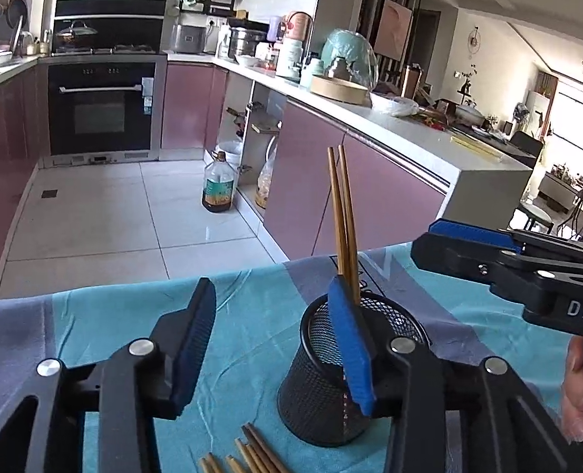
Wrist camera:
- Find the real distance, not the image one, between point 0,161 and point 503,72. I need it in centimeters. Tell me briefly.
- About 638.6 cm, straight-line.
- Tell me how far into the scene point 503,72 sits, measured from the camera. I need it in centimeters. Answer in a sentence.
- It's roughly 415.4 cm from the lens.
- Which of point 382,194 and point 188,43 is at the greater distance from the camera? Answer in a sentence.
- My answer is point 188,43.
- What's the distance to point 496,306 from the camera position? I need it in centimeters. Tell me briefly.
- Approximately 40.8 cm.
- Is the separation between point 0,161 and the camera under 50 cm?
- no
